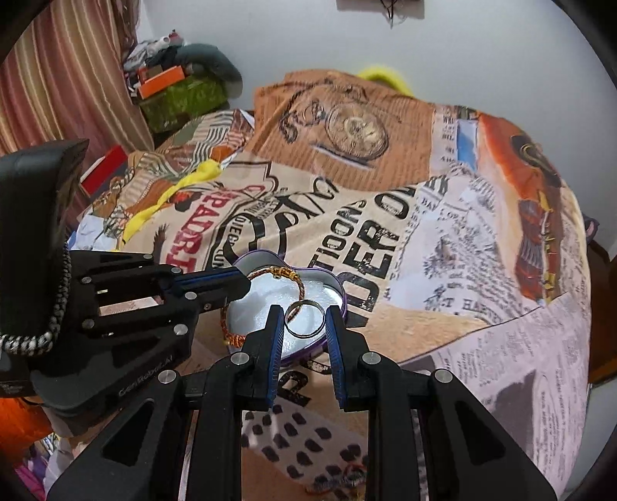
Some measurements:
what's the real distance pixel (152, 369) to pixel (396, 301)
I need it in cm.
18.2 cm
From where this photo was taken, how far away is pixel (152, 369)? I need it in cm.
7.8 cm
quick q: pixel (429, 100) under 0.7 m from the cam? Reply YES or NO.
NO
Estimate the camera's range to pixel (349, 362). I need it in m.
0.078 m
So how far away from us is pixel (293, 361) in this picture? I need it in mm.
170 mm
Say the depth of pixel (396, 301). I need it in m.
0.189 m
